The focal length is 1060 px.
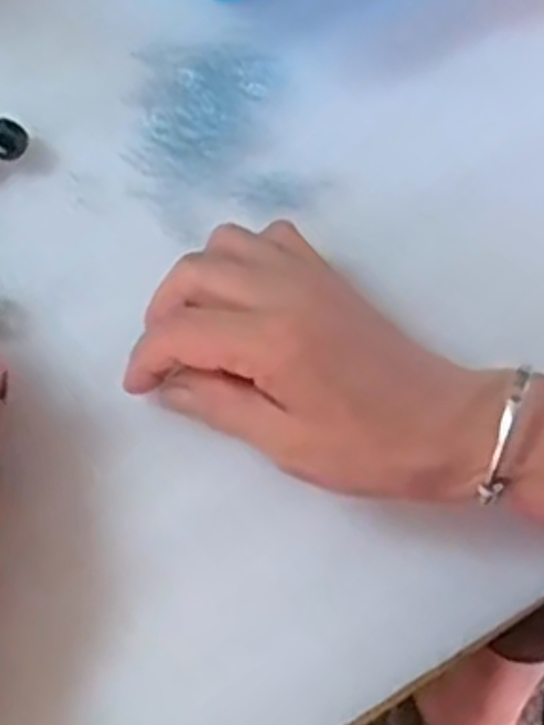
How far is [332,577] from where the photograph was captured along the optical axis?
1.346 feet

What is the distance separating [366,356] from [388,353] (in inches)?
0.39

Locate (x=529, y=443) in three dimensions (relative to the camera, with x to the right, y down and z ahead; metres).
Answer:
(0.088, 0.027, 0.369)

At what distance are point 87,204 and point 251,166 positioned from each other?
0.232 ft

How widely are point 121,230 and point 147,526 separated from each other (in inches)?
4.69

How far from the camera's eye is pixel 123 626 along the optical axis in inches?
16.09

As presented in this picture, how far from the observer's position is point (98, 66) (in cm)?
45.3

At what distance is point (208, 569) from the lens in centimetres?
41.3

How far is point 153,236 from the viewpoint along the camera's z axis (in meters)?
0.434

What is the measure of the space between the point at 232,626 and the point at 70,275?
0.151 meters

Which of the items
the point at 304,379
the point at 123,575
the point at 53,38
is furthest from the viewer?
the point at 53,38

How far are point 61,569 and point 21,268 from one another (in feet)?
0.394

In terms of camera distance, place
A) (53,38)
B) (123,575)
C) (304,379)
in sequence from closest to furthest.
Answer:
(304,379)
(123,575)
(53,38)

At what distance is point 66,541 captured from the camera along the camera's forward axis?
1.345 ft

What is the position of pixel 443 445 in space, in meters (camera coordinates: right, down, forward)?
(0.058, 0.028, 0.366)

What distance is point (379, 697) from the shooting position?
40.6 cm

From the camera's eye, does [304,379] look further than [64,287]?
No

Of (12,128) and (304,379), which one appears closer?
(304,379)

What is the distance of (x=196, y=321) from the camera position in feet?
1.237

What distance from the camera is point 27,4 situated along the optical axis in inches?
18.23

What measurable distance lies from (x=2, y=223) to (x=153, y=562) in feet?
0.493

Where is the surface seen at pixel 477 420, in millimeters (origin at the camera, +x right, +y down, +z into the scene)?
(70, 20, 367)

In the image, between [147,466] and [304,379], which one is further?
[147,466]
